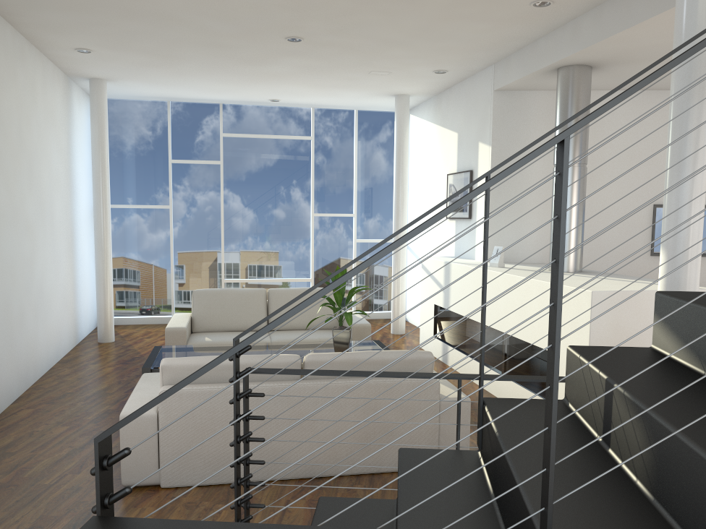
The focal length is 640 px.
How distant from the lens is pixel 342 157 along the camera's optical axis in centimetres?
738

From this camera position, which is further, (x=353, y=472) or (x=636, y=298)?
(x=636, y=298)

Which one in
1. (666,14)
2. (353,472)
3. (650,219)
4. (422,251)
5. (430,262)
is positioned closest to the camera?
(353,472)

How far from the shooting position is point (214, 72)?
5.51 m

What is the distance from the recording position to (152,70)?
215 inches

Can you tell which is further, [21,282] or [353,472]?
[21,282]

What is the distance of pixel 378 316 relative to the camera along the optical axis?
7547 mm

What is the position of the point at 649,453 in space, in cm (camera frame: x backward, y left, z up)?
(-124, -58, -37)

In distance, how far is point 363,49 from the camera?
185 inches

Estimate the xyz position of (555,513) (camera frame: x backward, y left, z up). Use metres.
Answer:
(-1.16, -0.37, -0.46)

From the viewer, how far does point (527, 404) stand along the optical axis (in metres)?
1.85

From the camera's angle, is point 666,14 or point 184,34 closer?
point 666,14

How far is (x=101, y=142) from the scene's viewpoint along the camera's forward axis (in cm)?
585

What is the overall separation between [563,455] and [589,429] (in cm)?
22

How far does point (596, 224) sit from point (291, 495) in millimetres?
3489

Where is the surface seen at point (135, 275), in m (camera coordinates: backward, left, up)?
(-7.01, 2.37, -0.12)

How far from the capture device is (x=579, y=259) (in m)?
4.31

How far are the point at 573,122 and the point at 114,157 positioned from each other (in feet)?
15.7

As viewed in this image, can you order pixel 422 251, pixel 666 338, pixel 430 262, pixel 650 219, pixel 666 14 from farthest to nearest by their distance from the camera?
1. pixel 422 251
2. pixel 430 262
3. pixel 650 219
4. pixel 666 14
5. pixel 666 338

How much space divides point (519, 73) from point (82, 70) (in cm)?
360

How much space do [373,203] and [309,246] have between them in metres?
0.90

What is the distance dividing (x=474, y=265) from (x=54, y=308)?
3328 millimetres

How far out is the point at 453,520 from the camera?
148 centimetres
